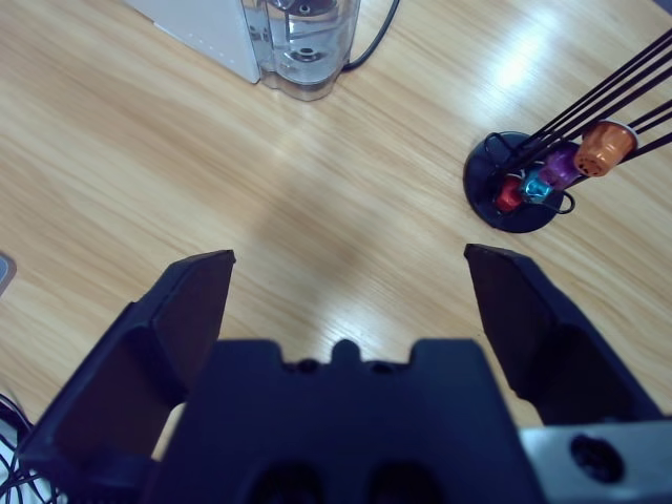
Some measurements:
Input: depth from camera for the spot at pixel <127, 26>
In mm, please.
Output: 312 millimeters.
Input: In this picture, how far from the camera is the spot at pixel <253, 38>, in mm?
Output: 262 millimeters.
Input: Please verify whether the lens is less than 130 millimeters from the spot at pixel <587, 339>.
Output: Yes.
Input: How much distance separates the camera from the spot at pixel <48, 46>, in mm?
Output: 301 millimeters.
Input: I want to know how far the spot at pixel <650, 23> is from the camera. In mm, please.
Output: 388 millimeters.
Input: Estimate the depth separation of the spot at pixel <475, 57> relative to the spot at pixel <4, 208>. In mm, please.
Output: 69 millimeters.
